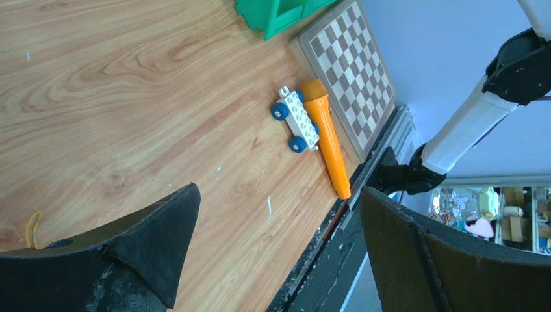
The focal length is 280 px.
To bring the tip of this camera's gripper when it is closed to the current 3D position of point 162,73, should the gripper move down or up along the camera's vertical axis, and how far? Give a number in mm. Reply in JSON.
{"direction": "up", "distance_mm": 120}

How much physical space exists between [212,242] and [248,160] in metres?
0.125

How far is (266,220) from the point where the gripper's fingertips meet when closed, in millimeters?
289

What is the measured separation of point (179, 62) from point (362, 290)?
1.819 feet

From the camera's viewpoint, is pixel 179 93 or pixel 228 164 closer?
pixel 179 93

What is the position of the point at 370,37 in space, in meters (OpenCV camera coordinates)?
(0.218, -0.294, 0.676)

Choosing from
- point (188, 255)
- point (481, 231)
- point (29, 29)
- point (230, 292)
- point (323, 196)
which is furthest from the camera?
point (481, 231)

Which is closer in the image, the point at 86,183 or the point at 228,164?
the point at 86,183

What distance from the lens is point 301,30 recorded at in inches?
20.78

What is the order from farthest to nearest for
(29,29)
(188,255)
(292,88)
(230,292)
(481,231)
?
(481,231), (292,88), (230,292), (188,255), (29,29)

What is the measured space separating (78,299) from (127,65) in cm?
30.5

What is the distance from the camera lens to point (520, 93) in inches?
15.41

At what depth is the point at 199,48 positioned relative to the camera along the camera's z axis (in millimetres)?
372

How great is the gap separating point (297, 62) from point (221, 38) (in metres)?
0.164

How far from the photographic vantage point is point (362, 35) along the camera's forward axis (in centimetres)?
64.7

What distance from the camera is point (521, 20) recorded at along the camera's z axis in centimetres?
62.2

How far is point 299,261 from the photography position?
474 millimetres

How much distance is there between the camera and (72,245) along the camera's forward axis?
0.072 m

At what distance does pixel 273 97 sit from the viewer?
461mm

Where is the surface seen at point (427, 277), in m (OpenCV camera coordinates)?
(0.042, 0.034, 0.080)

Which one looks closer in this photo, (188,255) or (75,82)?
(75,82)

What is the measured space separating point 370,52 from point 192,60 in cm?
46.8

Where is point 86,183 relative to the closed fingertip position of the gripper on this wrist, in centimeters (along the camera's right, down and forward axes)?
(-18.8, 0.7, 12.1)

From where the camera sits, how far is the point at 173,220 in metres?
0.113

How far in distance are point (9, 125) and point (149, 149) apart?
4.54 inches

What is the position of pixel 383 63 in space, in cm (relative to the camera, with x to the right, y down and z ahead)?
(26.2, -24.4, 71.5)

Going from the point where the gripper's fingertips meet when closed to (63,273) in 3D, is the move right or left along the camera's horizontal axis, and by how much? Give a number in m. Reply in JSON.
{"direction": "left", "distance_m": 0.043}
